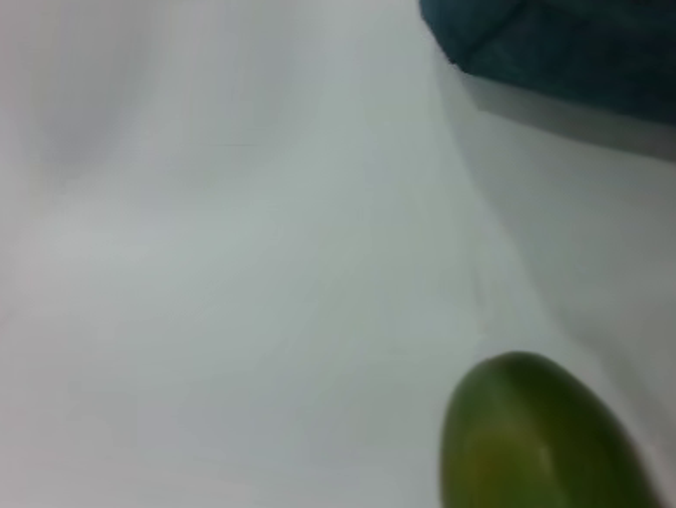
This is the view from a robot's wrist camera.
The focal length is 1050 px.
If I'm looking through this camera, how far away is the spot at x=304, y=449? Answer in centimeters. The camera is 24.4 centimeters from the spot at x=304, y=449.
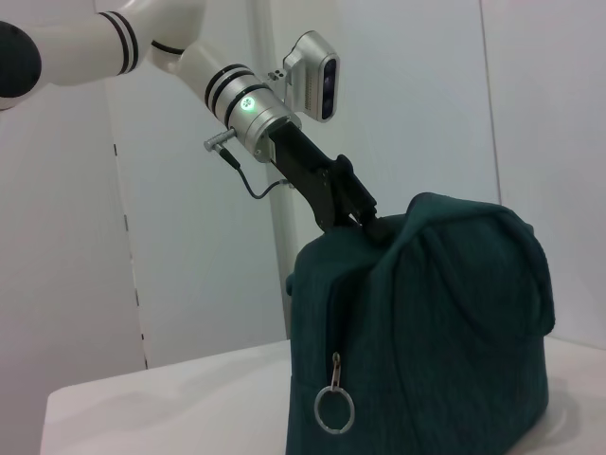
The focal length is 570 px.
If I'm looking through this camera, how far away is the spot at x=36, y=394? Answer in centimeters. The camera is 142.6 centimeters from the spot at x=36, y=394.
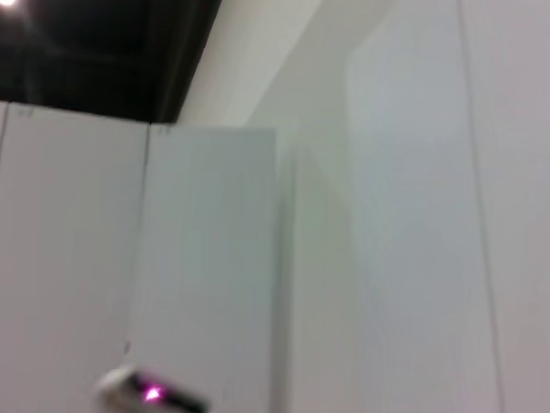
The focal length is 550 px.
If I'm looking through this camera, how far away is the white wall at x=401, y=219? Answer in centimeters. The camera is 90.6 centimeters from the white wall at x=401, y=219.
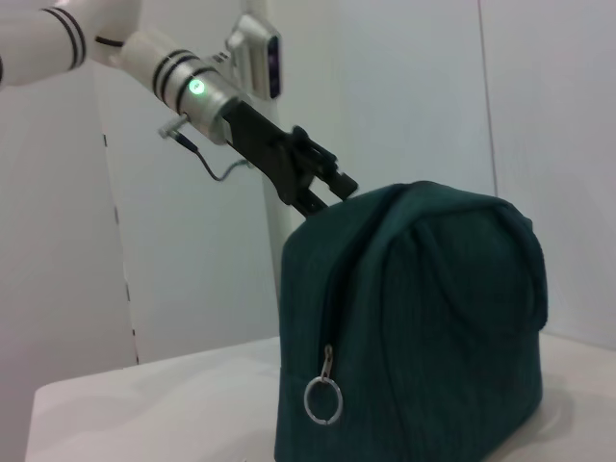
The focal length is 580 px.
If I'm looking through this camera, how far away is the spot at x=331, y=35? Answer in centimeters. The camera is 102.8 centimeters from the spot at x=331, y=35.
